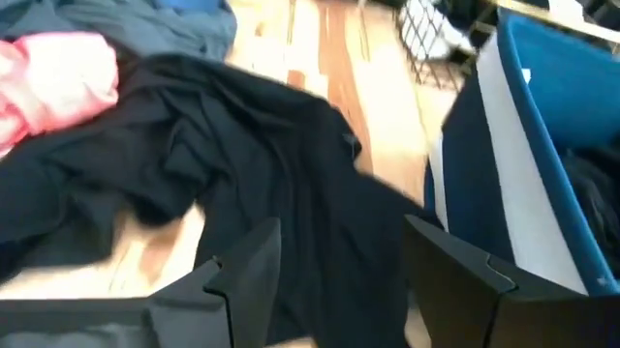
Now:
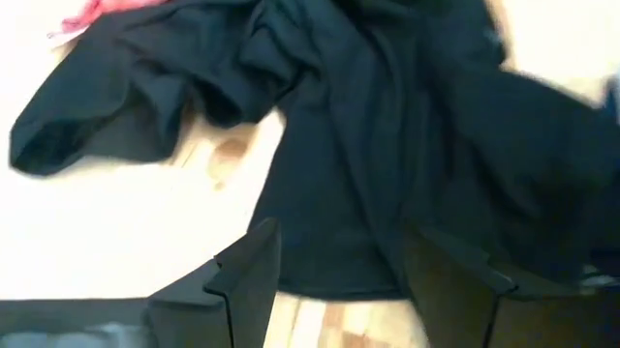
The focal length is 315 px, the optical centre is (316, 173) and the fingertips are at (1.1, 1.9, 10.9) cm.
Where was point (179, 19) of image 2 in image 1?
[107, 139]
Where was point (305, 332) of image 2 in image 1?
out of view
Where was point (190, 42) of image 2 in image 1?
[118, 158]
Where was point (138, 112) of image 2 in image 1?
[73, 222]
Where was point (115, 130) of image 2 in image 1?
[52, 242]
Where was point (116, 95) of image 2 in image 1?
[52, 211]
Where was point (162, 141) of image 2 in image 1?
[98, 244]
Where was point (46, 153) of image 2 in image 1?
out of view
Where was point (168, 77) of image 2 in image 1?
[99, 188]
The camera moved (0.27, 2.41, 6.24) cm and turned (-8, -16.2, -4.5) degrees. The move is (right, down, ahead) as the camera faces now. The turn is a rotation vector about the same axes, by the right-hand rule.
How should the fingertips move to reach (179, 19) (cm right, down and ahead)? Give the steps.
In image 1: (107, 139)
Lens distortion: small
Corrected for the turn = (107, 139) rotated by (8, 16.2, 4.5) degrees = (218, 89)
Disparity in y = 89 − 19 = 70 px
Pixels from centre = 89 − 173 = -84 px
Depth = (focal length × move down − pixels from centre × move ahead) ÷ disparity = (315 × 2.41 − (-84) × 6.24) ÷ 70 = (759.15 − (-524.16)) ÷ 70 = 1283.31 ÷ 70 = 18.3 cm
Right of the camera ≈ -8.0 cm
Down from the camera ≈ -9.1 cm
Offset = (right, down, depth) − fingertips = (-8.0, -9.1, 18.3) − (1.1, 1.9, 10.9) = (-9.1, -11.0, 7.4) cm
Between the fingers? no
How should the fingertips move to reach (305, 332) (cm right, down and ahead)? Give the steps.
In image 1: out of view, so can't triangulate
Depth by eye ≈ 13.2 cm
Right of the camera = (x − centre x) × depth ÷ focal length = (305 − 316) × 13.2 ÷ 315 = -0.5 cm
Down from the camera = (y − centre y) × depth ÷ focal length = (332 − 173) × 13.2 ÷ 315 = 6.7 cm
Offset = (right, down, depth) − fingertips = (-0.5, 6.7, 13.2) − (1.1, 1.9, 10.9) = (-1.6, 4.8, 2.3) cm
Between the fingers? no
